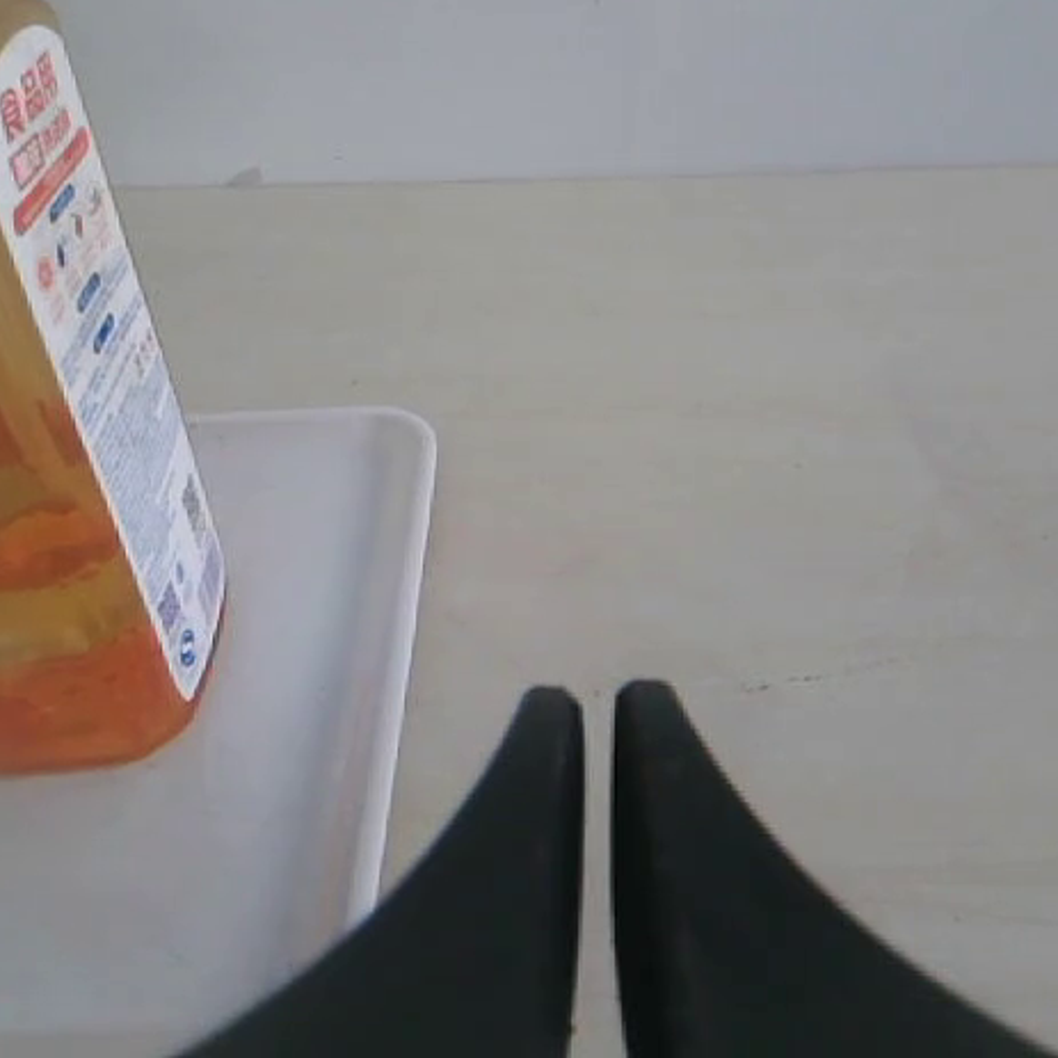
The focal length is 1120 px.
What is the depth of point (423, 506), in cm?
41.2
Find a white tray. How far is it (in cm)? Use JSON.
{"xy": [108, 910], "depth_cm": 28.9}
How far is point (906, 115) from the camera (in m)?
0.64
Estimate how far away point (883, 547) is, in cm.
39.4
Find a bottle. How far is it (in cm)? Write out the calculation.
Position in the image: (51, 583)
Opposite edges: (49, 7), (49, 768)
Span in pixels = 768 − 7 = 761 px
Actual span ≈ 19.9 cm
Distance = focal length × actual span ÷ span in pixels = 1120 × 19.9 ÷ 761 = 29.3 cm
